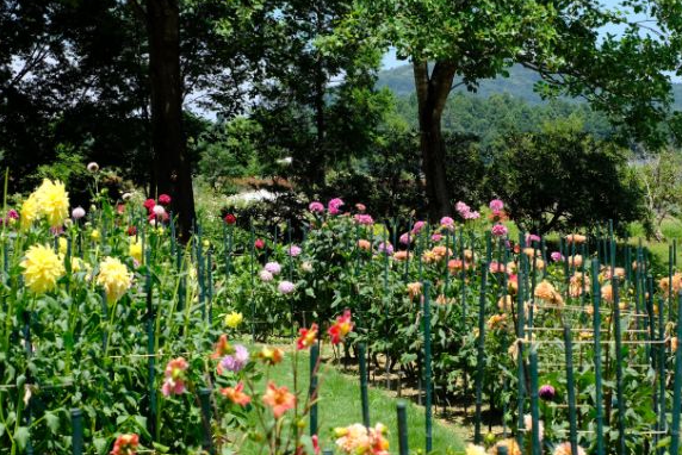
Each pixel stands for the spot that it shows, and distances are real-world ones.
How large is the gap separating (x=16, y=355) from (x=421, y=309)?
338cm

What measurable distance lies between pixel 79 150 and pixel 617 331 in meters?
15.8

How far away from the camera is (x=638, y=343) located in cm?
426

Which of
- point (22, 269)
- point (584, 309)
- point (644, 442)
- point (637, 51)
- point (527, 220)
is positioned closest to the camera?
point (22, 269)

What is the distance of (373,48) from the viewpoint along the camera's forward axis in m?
14.4

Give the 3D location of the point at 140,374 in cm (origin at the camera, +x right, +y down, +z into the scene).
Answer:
(-67, 49, 349)

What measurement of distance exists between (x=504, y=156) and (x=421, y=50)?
5561mm

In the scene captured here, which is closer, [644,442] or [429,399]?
[429,399]

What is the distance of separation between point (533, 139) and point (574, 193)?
4.23ft

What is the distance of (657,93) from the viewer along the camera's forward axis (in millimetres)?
15117

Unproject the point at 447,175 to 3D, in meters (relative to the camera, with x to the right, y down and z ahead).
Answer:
(1.96, -0.95, 18.81)

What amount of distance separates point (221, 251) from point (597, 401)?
6.42 m

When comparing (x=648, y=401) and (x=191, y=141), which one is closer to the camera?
(x=648, y=401)

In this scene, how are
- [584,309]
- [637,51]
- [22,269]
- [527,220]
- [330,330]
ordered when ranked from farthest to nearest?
[527,220]
[637,51]
[584,309]
[22,269]
[330,330]

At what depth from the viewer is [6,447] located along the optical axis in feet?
10.2

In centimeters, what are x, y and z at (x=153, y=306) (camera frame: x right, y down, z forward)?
(-67, 28, 374)

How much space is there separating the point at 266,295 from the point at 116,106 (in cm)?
1107

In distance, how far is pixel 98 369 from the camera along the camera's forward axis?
3.26 m

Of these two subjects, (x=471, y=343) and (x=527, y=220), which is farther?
(x=527, y=220)

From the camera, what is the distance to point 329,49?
13952 mm

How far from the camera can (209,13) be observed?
15.6 metres

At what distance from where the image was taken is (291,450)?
2710mm

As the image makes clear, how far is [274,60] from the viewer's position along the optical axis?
1703 cm
